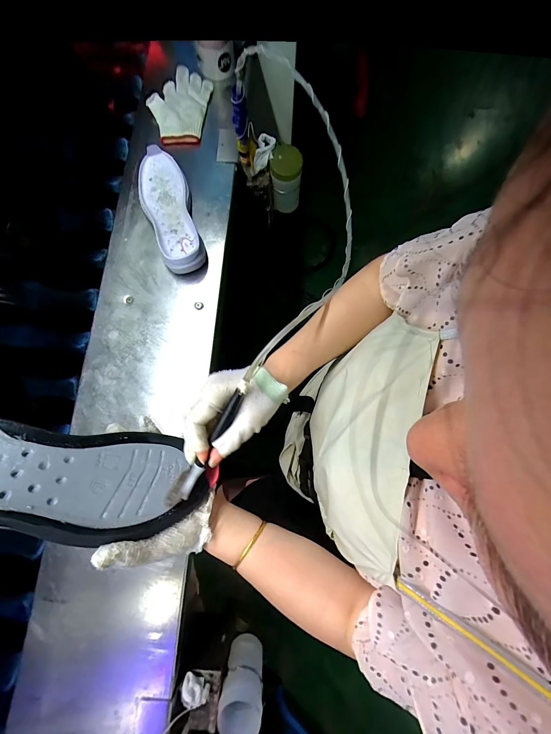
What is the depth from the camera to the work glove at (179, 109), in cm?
64.4
